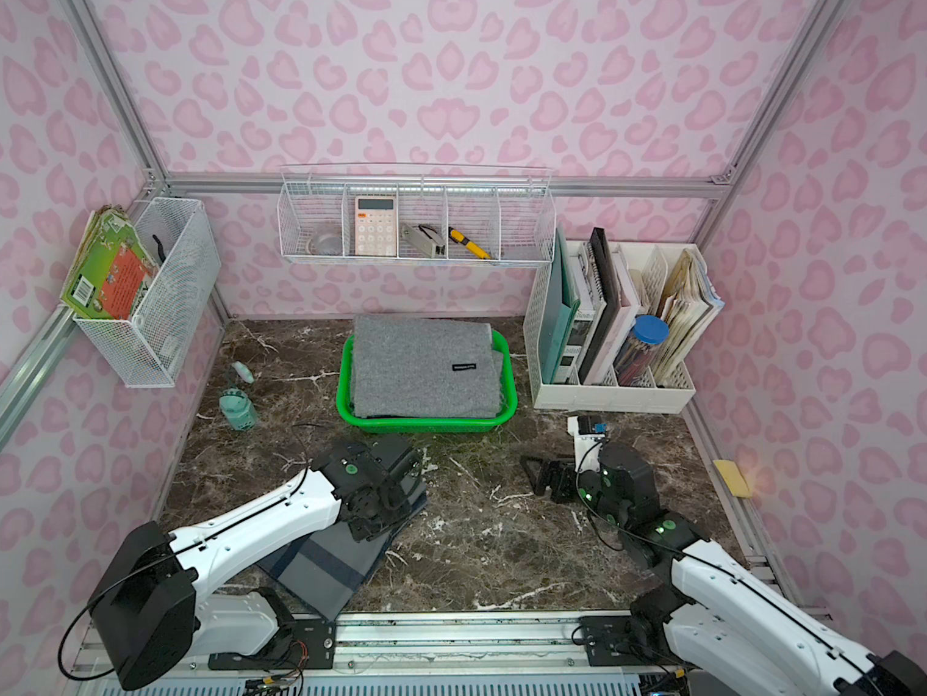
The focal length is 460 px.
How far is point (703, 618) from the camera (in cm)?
61.6
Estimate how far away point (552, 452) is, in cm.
97.6
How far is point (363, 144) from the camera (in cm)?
92.7
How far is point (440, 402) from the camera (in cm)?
91.3
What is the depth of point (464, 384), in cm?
93.4
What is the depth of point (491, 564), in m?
0.830
